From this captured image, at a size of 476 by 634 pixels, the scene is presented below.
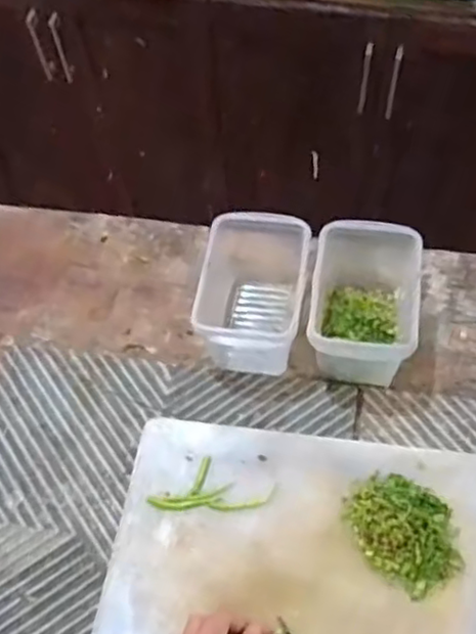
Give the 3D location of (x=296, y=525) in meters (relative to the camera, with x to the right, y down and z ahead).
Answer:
(0.056, 0.198, 0.613)

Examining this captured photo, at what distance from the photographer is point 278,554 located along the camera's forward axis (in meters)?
0.598

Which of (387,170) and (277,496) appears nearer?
(277,496)

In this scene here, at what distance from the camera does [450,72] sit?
1.288m

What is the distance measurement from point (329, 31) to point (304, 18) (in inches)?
2.09

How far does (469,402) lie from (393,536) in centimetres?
17.4

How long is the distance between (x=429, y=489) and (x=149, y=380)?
12.33 inches

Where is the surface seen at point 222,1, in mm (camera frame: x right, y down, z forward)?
(-27, -596, 1345)

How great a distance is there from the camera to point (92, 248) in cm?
83.9

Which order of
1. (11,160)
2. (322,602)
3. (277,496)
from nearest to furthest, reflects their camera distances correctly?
(322,602)
(277,496)
(11,160)

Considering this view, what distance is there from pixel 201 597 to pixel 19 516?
19.8cm

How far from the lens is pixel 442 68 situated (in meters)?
1.287

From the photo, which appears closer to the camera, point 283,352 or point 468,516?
point 468,516

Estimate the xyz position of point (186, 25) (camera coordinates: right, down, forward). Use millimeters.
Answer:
(-100, -580, 1412)

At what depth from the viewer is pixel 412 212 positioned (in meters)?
1.535

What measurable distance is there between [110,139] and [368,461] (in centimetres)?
123.7

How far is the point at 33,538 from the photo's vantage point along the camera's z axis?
2.066ft

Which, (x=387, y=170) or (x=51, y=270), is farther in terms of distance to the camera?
(x=387, y=170)

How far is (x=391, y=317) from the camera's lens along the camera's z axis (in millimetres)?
734

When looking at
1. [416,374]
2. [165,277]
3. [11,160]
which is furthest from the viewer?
[11,160]

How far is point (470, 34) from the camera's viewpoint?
4.002ft

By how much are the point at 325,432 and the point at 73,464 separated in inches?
10.25

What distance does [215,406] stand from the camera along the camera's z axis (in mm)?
701
